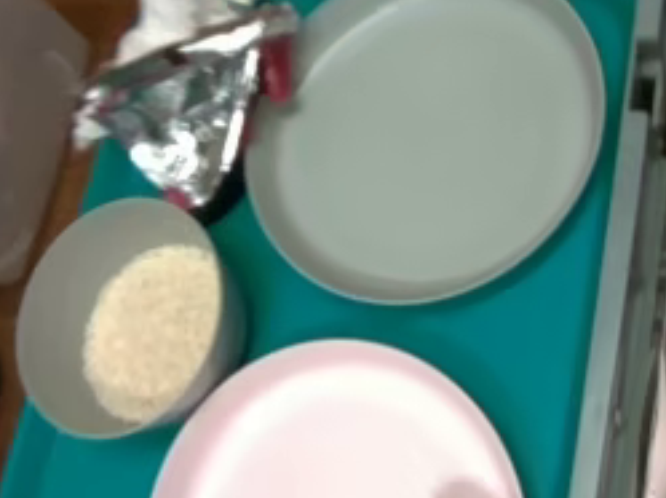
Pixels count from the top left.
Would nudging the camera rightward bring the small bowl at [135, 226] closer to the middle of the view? No
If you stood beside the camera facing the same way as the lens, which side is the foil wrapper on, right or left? Left
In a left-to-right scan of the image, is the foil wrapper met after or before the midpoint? Before
